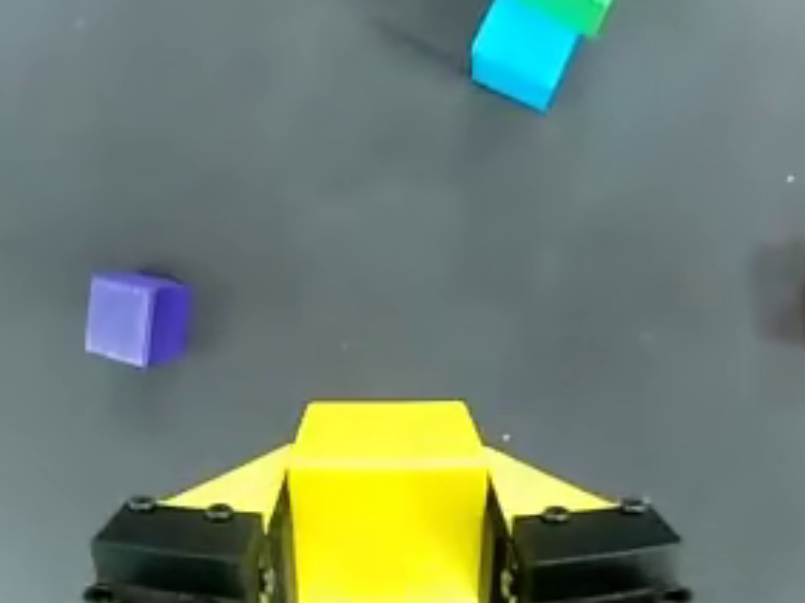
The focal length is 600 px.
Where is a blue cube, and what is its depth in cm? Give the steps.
Location: (519, 46)
Endpoints: (482, 28), (565, 66)
Apparent span = √((565 - 482)² + (66 - 28)²) = 91 px
True span ≈ 3.0 cm
Distance = focal length × true span / apparent span = 600 × 3.0 / 91 = 19.8 cm
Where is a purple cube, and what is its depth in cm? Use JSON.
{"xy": [135, 308], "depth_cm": 20.5}
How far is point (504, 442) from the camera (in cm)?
21.0
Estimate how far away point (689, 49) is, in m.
0.205
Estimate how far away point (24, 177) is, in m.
0.250
